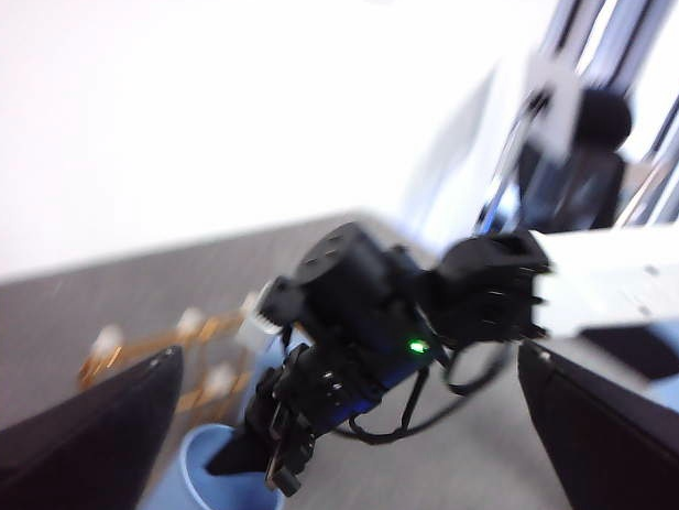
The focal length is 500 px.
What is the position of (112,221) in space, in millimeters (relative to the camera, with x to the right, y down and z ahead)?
(-376, -55, 844)

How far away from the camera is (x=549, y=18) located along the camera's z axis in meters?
1.41

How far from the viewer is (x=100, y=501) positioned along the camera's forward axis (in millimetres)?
95

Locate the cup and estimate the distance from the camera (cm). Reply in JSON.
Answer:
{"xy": [228, 478], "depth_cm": 40.9}

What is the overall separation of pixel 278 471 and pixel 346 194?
2.913ft

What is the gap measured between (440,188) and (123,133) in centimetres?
93.7

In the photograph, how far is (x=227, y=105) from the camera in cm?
87.6

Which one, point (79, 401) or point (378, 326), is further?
point (378, 326)

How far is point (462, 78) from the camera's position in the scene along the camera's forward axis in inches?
50.55

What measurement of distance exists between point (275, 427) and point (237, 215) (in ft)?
2.27

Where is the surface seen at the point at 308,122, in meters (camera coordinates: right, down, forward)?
(-0.062, -0.268, 1.018)

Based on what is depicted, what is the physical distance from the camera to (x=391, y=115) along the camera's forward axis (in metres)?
1.17

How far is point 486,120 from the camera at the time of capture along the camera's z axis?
1459mm

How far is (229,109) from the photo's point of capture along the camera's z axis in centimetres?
88.3

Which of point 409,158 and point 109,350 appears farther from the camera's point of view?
point 409,158

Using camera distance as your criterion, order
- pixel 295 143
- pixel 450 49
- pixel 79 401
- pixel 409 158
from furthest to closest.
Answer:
pixel 409 158
pixel 450 49
pixel 295 143
pixel 79 401

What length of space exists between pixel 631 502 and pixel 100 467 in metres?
0.10

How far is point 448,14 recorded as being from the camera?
113.1cm

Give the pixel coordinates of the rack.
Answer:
(156, 345)
